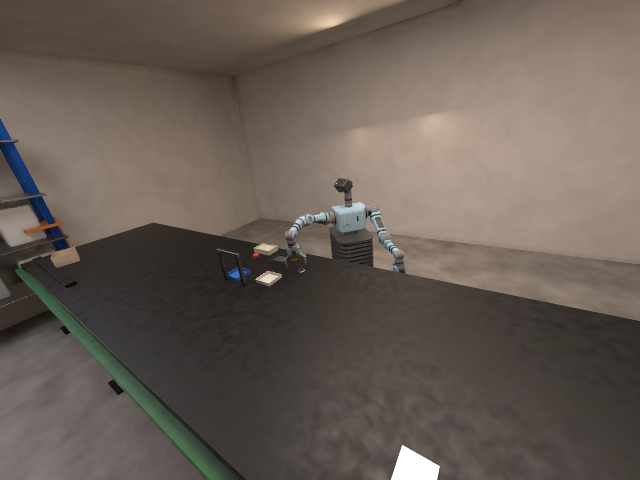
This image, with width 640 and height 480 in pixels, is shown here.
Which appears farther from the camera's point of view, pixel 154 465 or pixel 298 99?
pixel 298 99

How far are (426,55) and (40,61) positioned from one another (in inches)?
184.12

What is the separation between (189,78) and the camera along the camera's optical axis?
4.460 m

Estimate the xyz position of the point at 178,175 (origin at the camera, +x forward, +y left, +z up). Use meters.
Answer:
(4.524, 2.489, 1.135)

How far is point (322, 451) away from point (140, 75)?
5.158 meters

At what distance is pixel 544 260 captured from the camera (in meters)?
3.209

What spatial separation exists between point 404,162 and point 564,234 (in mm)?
2196

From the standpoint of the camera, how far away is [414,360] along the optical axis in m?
1.074

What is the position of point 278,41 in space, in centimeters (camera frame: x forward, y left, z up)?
(351.2, 56.7, 271.0)

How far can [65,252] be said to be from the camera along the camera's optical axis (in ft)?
8.578

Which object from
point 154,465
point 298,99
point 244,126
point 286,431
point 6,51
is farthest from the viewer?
point 244,126

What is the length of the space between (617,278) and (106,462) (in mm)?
4756

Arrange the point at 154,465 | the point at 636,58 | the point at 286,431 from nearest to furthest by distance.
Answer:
the point at 286,431 → the point at 154,465 → the point at 636,58

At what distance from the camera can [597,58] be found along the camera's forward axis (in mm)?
2540

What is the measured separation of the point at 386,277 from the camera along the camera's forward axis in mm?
1679

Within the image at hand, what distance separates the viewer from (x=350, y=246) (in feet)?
6.962

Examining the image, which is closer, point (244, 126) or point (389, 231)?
point (389, 231)

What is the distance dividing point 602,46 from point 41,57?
6.070 meters

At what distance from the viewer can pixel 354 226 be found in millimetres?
2196

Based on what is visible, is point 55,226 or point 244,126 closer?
point 55,226

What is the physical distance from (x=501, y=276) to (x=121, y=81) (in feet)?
18.686

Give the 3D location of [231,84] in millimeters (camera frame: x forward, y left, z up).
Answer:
(5138, 1768, 3107)

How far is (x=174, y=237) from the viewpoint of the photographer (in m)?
2.900
